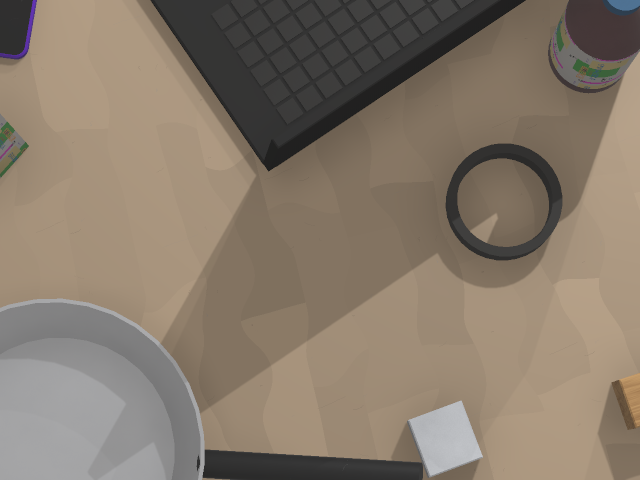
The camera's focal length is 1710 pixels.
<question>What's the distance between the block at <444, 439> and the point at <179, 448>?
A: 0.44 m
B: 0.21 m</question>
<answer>B</answer>
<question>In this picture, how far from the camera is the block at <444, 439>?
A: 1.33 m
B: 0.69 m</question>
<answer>A</answer>
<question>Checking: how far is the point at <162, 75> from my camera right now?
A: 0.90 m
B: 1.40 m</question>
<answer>B</answer>
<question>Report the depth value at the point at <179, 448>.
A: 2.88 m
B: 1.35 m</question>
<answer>B</answer>
